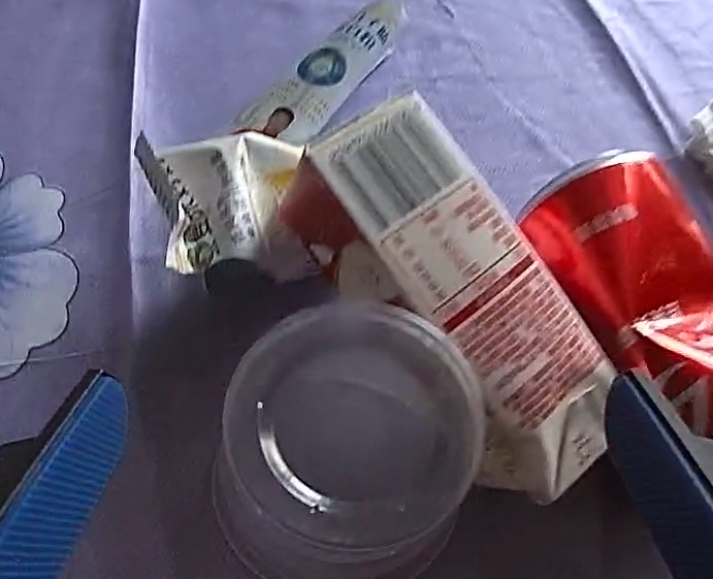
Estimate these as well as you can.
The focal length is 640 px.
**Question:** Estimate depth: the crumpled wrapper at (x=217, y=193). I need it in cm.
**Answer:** Looking through the camera, the crumpled wrapper at (x=217, y=193) is about 18.5 cm away.

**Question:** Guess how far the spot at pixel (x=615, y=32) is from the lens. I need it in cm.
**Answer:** The z-distance from the camera to the spot at pixel (x=615, y=32) is 30.8 cm.

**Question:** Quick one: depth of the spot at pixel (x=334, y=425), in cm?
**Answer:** The spot at pixel (x=334, y=425) is at a depth of 12.8 cm.

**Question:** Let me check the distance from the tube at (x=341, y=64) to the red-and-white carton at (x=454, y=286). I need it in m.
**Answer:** Taking depth into account, the tube at (x=341, y=64) and the red-and-white carton at (x=454, y=286) are 0.128 m apart.

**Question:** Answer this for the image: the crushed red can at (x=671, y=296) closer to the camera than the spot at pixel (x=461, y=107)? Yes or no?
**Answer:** yes

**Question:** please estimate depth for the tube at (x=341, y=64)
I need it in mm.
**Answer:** From the viewpoint of this photo, the tube at (x=341, y=64) is 244 mm away.

